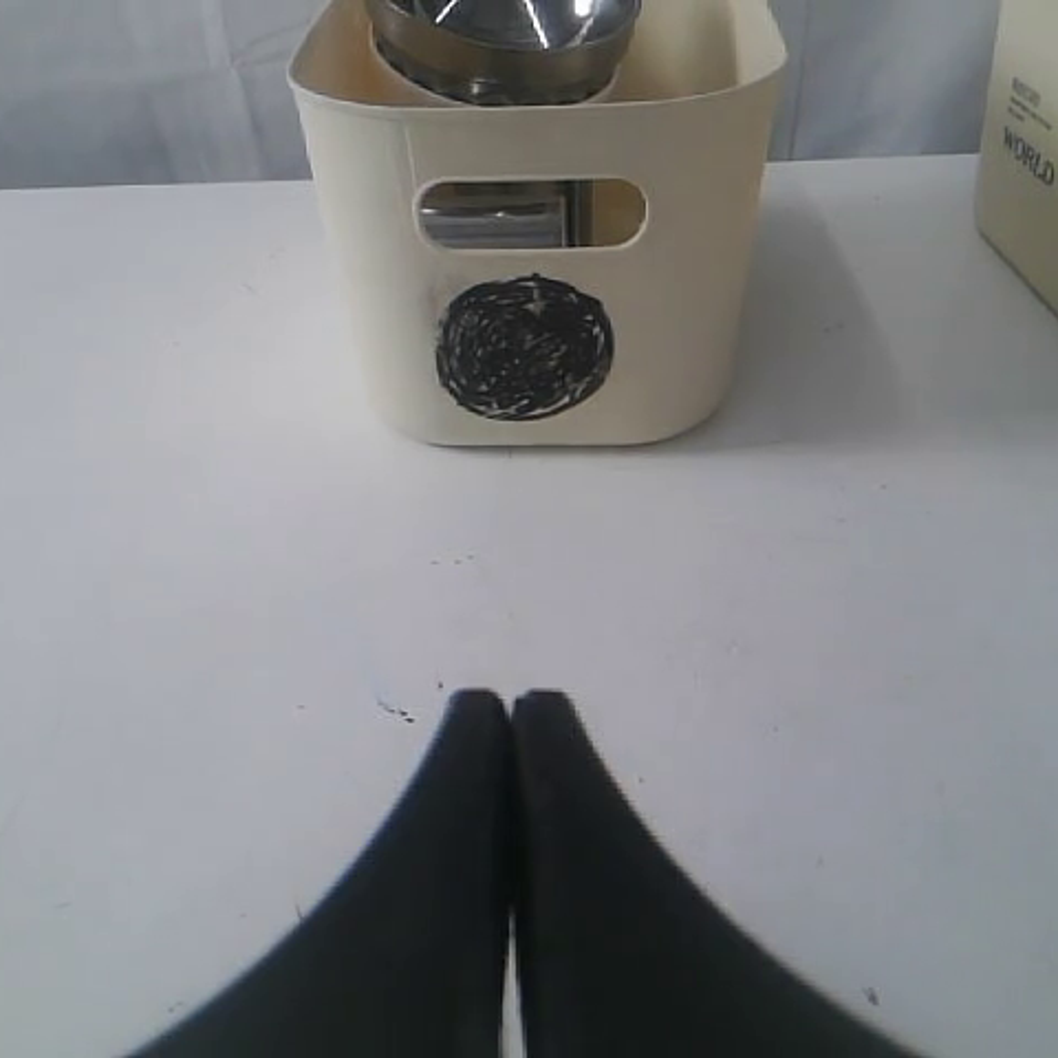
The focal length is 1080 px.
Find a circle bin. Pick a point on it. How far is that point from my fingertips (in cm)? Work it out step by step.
Where the fingertips would meet: at (509, 769), depth ~ 12.0 cm
Circle bin: at (598, 342), depth ~ 40.5 cm
Ahead = object depth - fingertip depth = 40.5 - 12.0 = 28.5 cm
Right of the fingertips ~ 3.7 cm
Down from the fingertips ~ -8.3 cm
Total distance = sqrt(ahead**2 + right**2 + down**2) = sqrt(28.5**2 + 3.7**2 + (-8.3)**2) = 29.9 cm
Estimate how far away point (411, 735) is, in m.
0.321
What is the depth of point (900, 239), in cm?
59.0
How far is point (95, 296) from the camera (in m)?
0.579
